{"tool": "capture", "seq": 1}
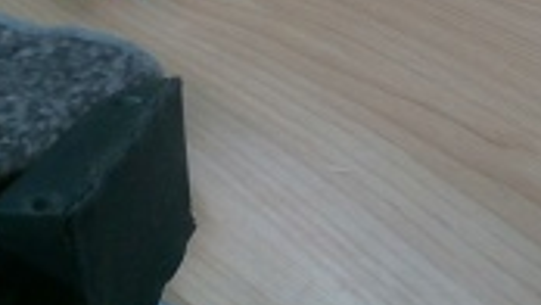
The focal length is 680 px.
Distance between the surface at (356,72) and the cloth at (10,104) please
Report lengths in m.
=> about 0.135 m
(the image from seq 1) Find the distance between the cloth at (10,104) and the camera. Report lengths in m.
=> about 0.215 m
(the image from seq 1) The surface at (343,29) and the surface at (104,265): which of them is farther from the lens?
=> the surface at (343,29)
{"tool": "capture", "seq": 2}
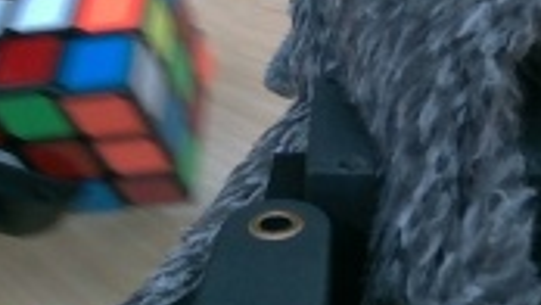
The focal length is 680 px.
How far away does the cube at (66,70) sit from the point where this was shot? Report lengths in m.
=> about 0.173 m
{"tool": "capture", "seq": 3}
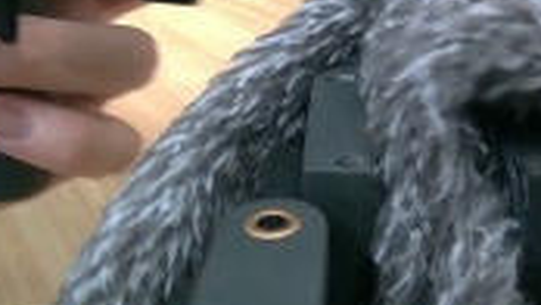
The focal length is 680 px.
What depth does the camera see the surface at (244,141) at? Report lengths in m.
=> about 0.093 m
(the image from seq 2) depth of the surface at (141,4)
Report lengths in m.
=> about 0.182 m
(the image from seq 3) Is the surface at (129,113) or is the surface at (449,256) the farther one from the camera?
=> the surface at (129,113)
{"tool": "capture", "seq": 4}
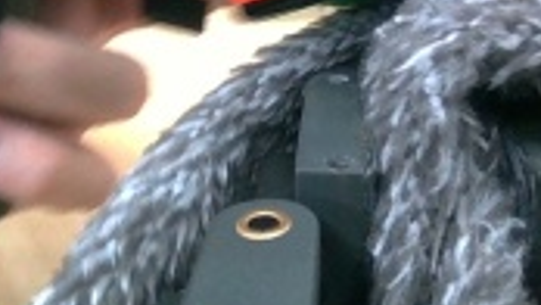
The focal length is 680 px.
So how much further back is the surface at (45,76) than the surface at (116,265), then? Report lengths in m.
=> about 0.066 m
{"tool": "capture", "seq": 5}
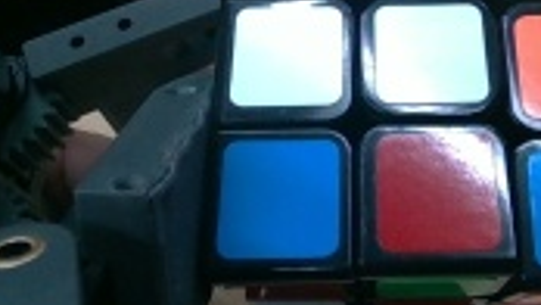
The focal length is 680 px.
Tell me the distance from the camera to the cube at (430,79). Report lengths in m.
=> about 0.086 m
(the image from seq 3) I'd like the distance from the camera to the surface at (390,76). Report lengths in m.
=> about 0.079 m
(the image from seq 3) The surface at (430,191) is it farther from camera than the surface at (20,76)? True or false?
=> false
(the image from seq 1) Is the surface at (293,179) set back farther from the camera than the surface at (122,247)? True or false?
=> true
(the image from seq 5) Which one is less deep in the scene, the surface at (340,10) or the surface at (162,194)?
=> the surface at (162,194)
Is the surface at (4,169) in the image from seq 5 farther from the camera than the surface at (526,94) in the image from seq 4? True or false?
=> true
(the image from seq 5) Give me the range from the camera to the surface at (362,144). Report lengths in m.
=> about 0.084 m
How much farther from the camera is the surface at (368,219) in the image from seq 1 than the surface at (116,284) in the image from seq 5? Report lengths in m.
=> 0.170 m
